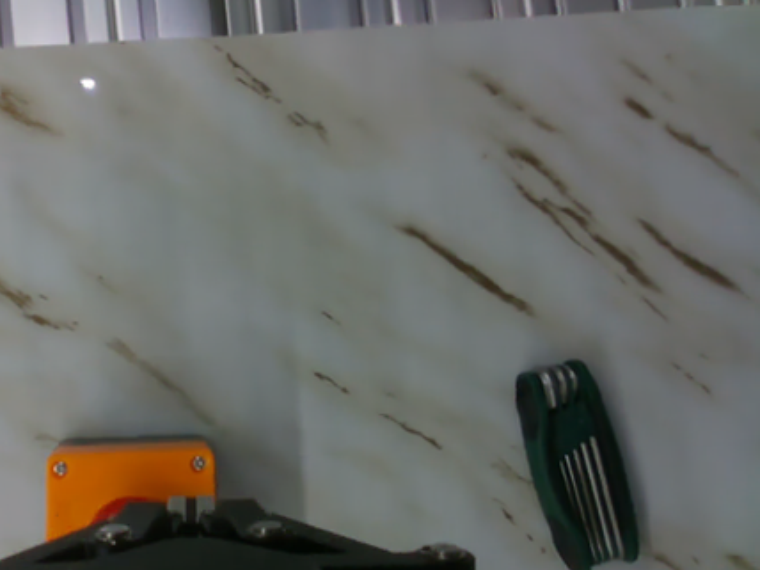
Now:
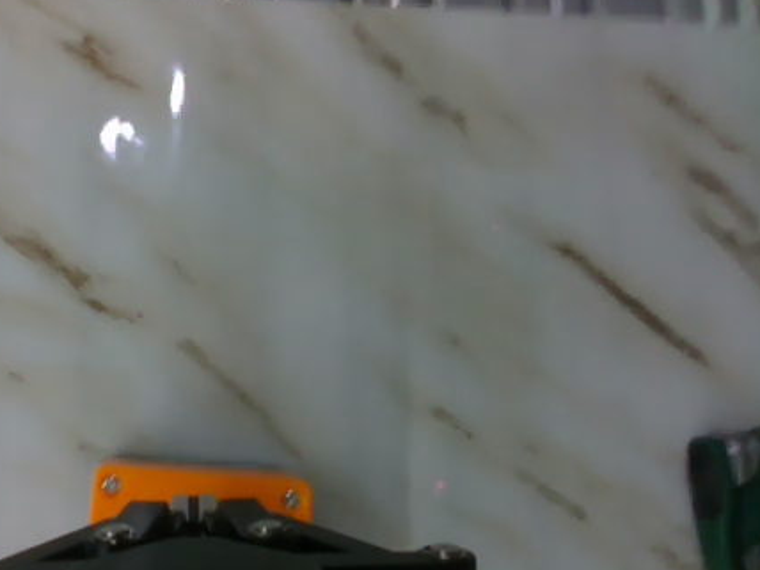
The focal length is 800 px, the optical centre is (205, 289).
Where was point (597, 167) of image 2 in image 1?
[441, 153]
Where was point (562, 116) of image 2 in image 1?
[409, 113]
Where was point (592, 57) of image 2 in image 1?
[427, 62]
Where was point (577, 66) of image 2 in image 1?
[417, 71]
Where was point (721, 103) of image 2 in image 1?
[534, 89]
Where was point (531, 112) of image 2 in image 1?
[384, 113]
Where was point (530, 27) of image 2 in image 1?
[375, 42]
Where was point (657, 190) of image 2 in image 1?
[490, 166]
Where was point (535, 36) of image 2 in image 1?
[380, 49]
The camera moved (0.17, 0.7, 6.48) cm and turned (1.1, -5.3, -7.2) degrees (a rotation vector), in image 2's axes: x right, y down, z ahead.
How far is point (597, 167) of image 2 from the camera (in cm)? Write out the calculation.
In image 1: (441, 153)
Lens distortion: small
With the camera's turn undone = (441, 153) rotated by (-1.1, 5.3, 7.2) degrees = (538, 201)
Shift in x = 538 - 597 = -59 px
Pixels from centre = 538 - 205 = 333 px
Depth = (focal length * move right - pixels from centre * move ahead) / shift = (800 * 0.17 - 333 * 6.48) / (-59) = (136 - 2157.84) / (-59) = -2021.84 / (-59) = 34.3 cm
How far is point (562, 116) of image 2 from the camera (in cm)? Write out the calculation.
In image 1: (409, 113)
Lens distortion: small
With the camera's turn undone = (409, 113) rotated by (-1.1, 5.3, 7.2) degrees = (509, 156)
Shift in x = 509 - 562 = -53 px
Pixels from centre = 509 - 205 = 304 px
Depth = (focal length * move right - pixels from centre * move ahead) / shift = (800 * 0.17 - 304 * 6.48) / (-53) = (136 - 1969.92) / (-53) = -1833.92 / (-53) = 34.6 cm
